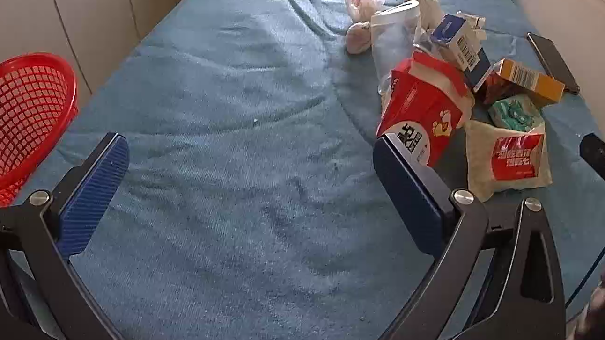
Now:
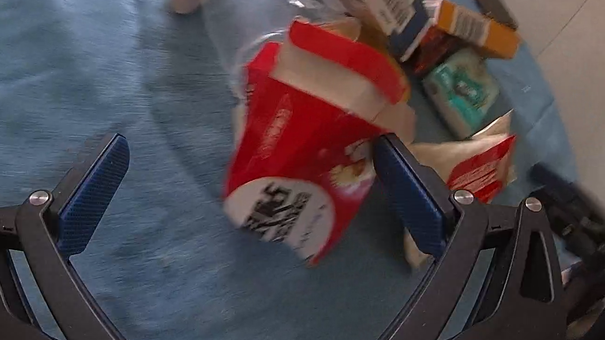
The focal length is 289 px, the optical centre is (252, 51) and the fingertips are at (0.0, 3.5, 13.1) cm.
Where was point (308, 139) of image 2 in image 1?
[424, 104]
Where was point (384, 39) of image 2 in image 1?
[462, 74]
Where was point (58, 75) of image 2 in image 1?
[278, 70]
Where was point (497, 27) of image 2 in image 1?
[544, 79]
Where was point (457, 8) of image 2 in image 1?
[514, 64]
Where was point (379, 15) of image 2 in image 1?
[458, 57]
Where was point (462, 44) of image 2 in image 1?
[519, 90]
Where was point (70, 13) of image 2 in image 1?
[282, 41]
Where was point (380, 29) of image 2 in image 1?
[459, 66]
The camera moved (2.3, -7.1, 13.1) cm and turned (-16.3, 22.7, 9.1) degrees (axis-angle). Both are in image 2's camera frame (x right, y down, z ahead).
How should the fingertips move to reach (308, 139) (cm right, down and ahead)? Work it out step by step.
In image 1: (424, 104)
Lens distortion: large, but it has little effect on this depth
With the camera's turn undone = (424, 104) rotated by (16.3, -22.7, -9.1) degrees = (292, 3)
Disparity in y = 3 - 139 = -136 px
Pixels from centre = 3 - 51 = -48 px
Depth = (focal length * move down - pixels from centre * move ahead) / disparity = (289 * (-7.1) - (-48) * 13.1) / (-136) = (-2051.9 - (-628.8)) / (-136) = -1423.1 / (-136) = 10.5 cm
Right of the camera: about 2.1 cm
Down from the camera: about 3.3 cm
From the fingertips = (right, down, depth) - fingertips = (2.1, 3.3, 10.5) - (0.0, 3.5, 13.1) = (2.1, -0.2, -2.6) cm
Between the fingers? maybe
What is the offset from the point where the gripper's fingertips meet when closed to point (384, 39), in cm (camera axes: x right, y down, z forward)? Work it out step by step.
In image 1: (462, 74)
Lens distortion: too large to triangulate
Depth: about 15.6 cm
Right of the camera: about 7.7 cm
Down from the camera: about -0.7 cm
From the fingertips = (right, down, depth) - fingertips = (7.7, -0.7, 15.6) - (0.0, 3.5, 13.1) = (7.7, -4.2, 2.5) cm
Between the fingers? no
